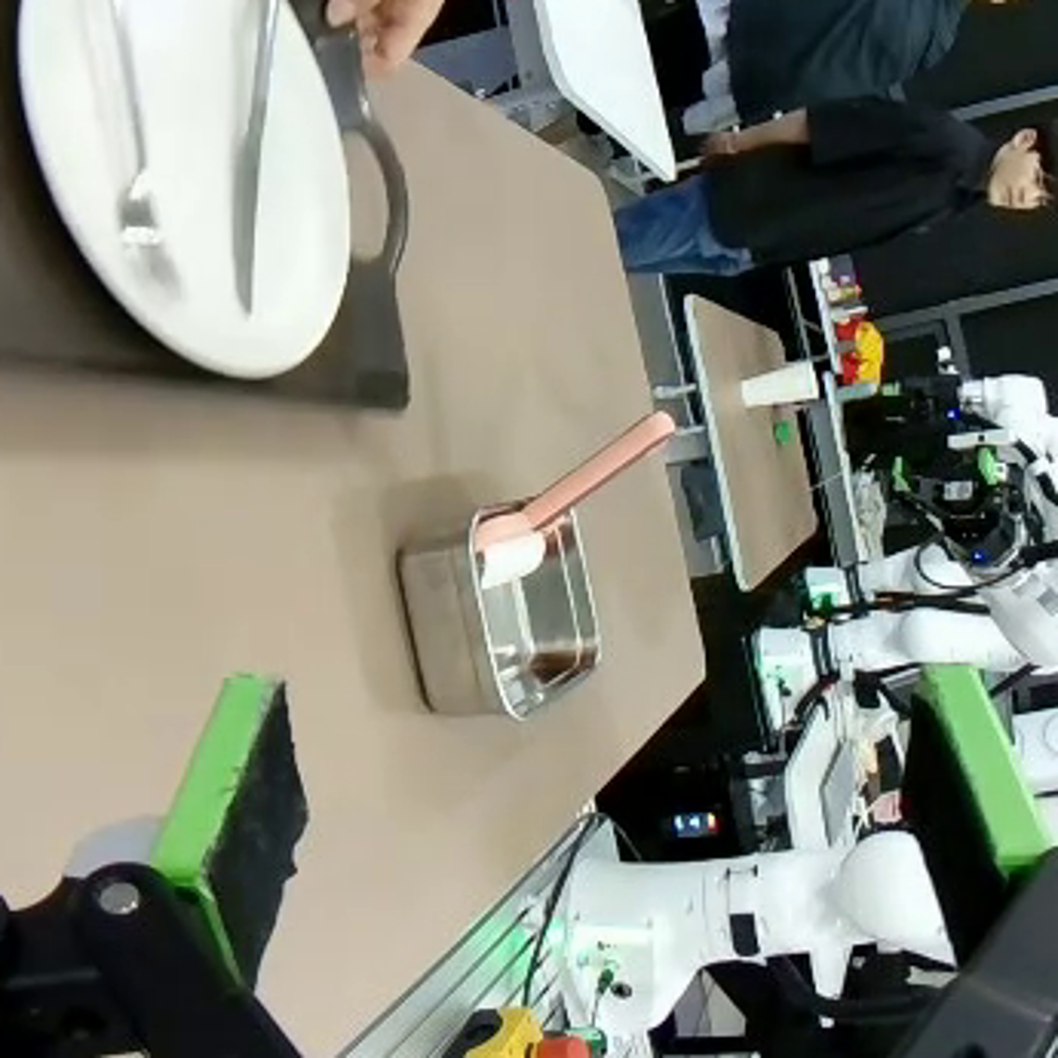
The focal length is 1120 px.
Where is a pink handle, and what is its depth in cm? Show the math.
Pixel: (648, 430)
Endpoints: (528, 521), (670, 419)
Span in the image = sqrt((670 - 528)**2 + (521 - 419)**2) = 175 px
Actual span ~ 10.7 cm
Distance = focal length * actual span / span in the image = 1120 * 10.7 / 175 = 68.5 cm
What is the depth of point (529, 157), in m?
1.042
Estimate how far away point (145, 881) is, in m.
0.101
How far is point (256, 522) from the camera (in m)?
0.519
